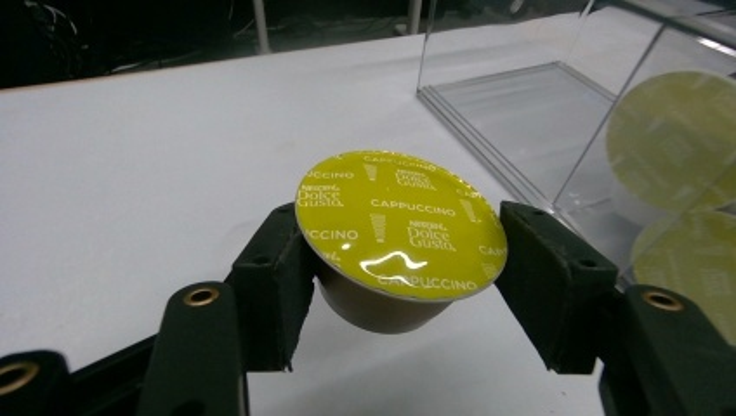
The capsule seen at 400,236 sits 83 mm from the camera.
The estimated depth of point 269,337 from the camera is 72 mm.
Measured in 3D, the distance from point 467,279 to the capsule seen at 400,236 is 17 mm.
Relative to the camera, point 467,279 sits at a depth of 78 mm.
The distance from the camera to point 410,300 is 72 mm.
The distance of point 269,337 from point 431,267 is about 35 mm.
Point 592,293 has a depth from the camera of 70 mm.
